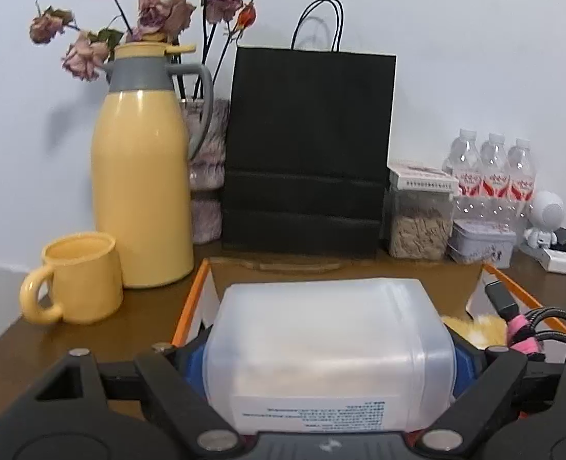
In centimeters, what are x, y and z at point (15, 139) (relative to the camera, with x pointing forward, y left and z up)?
(72.5, 64.3, 21.4)

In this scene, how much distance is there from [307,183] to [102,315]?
357 millimetres

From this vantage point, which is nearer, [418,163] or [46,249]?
[46,249]

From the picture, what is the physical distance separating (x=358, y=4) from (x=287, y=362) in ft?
2.230

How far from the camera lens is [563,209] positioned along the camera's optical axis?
1.990ft

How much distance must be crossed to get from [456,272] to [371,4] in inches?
19.63

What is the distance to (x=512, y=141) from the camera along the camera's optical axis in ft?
2.108

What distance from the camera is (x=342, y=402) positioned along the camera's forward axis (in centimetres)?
9.8

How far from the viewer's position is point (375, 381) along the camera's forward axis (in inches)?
3.87

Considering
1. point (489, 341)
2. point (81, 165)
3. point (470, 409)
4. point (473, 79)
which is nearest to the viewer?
point (470, 409)

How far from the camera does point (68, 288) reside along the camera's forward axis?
37.3 cm

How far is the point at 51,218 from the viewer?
77.3 cm

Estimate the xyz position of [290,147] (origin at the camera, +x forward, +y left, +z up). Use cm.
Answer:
(58.4, -1.1, 12.8)

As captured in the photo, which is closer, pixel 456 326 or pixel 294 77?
pixel 456 326

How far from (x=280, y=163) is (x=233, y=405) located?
514mm

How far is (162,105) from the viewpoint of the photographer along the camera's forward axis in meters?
0.448

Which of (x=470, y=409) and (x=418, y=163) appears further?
(x=418, y=163)

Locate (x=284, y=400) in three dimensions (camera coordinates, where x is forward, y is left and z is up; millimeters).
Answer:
(99, 1, -47)

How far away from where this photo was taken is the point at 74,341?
14.00 inches

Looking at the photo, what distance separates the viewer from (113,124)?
1.401 ft

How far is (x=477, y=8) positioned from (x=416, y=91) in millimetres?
221

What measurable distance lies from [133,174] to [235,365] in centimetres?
39.2

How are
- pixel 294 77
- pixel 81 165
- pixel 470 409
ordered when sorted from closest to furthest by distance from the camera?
pixel 470 409
pixel 294 77
pixel 81 165
